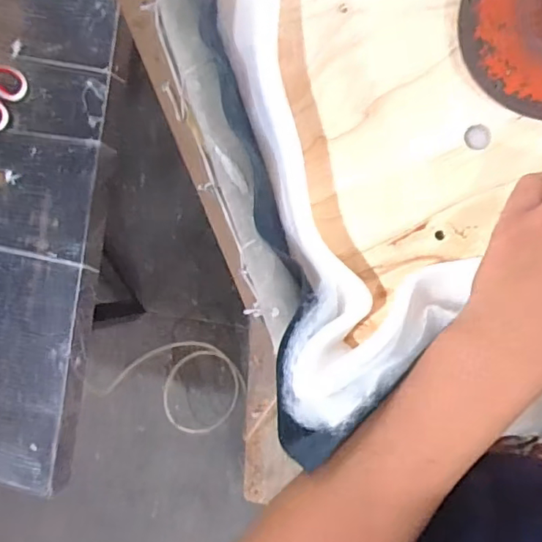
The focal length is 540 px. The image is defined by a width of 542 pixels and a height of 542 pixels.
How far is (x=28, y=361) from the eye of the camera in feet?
3.008

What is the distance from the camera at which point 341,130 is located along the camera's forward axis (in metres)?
0.441

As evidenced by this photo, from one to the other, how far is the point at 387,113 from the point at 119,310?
1.463 metres

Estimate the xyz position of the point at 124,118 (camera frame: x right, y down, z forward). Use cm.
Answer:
(-46.3, -48.2, 168.3)

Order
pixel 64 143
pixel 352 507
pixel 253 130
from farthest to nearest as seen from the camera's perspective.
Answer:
pixel 64 143 > pixel 253 130 > pixel 352 507

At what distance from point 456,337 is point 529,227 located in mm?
81

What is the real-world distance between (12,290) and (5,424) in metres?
0.238

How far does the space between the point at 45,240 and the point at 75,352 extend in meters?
0.196

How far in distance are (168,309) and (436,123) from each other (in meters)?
1.375

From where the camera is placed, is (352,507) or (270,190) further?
(270,190)

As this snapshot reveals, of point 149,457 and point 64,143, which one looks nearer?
point 64,143

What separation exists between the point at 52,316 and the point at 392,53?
2.287ft

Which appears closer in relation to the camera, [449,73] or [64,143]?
[449,73]

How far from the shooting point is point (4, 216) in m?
0.908

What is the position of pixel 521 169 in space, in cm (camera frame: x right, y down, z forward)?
(18.1, -7.4, 41.0)

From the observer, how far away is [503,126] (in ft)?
1.345

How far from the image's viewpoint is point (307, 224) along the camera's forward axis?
0.407 meters

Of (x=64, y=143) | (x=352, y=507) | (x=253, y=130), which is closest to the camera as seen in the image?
(x=352, y=507)

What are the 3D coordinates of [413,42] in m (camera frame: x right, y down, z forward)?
(0.109, -0.175, 0.426)

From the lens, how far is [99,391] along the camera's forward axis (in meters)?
1.756

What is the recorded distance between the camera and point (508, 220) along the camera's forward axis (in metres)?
0.366

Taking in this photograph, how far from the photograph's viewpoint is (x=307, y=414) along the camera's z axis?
1.199ft

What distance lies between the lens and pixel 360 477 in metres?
0.325
